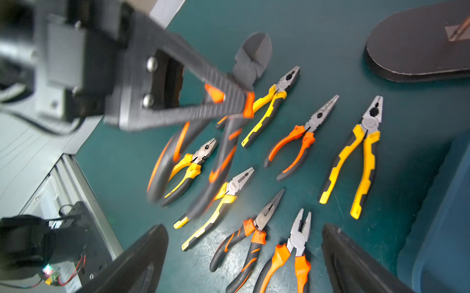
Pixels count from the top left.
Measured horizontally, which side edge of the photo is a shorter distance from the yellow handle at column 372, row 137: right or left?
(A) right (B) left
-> (A)
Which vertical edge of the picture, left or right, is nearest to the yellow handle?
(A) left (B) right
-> (B)
